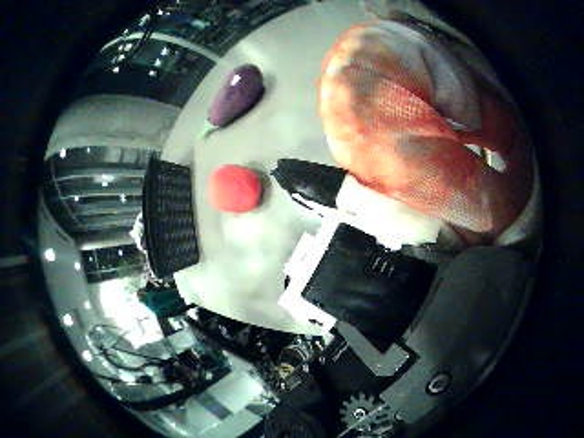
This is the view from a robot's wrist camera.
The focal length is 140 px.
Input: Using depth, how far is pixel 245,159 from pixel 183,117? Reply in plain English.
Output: I get 24.3 inches.
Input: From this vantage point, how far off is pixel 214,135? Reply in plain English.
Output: Depth: 11.7 inches.
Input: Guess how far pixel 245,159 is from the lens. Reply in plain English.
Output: About 9.4 inches from the camera.
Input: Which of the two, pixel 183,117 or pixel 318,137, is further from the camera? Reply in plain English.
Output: Pixel 183,117, I'd say.
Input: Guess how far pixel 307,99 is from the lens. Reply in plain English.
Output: Maybe 6.8 inches.
